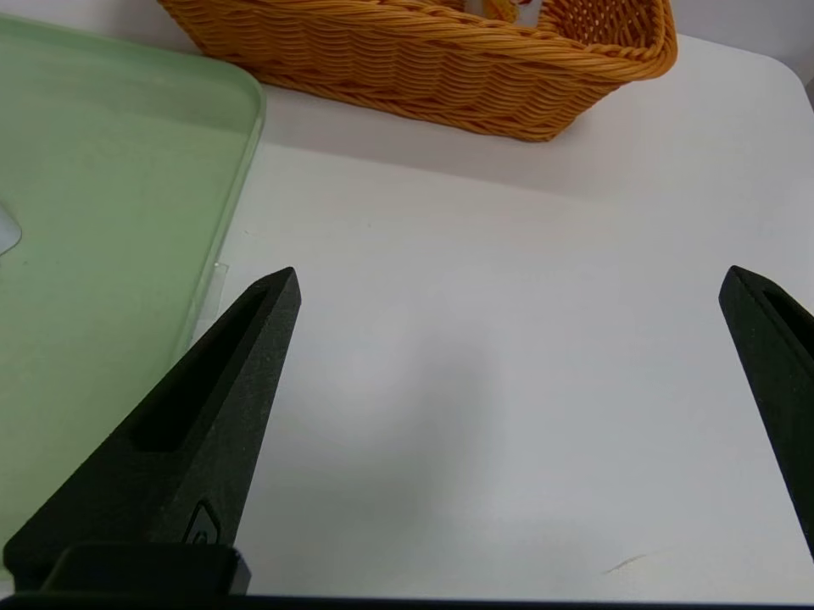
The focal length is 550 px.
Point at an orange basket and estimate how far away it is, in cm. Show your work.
Location: (409, 58)
Opposite edges: (248, 70), (666, 70)
Apparent span = 666 - 248 = 418 px
Physical span ≈ 23.3 cm
Distance from the camera = focal length · physical span / apparent span = 550 · 23.3 / 418 = 30.7 cm
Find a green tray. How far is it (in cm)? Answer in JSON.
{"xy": [100, 125], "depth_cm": 28.8}
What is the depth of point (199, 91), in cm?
31.3
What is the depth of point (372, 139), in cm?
32.9
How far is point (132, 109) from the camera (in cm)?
29.8
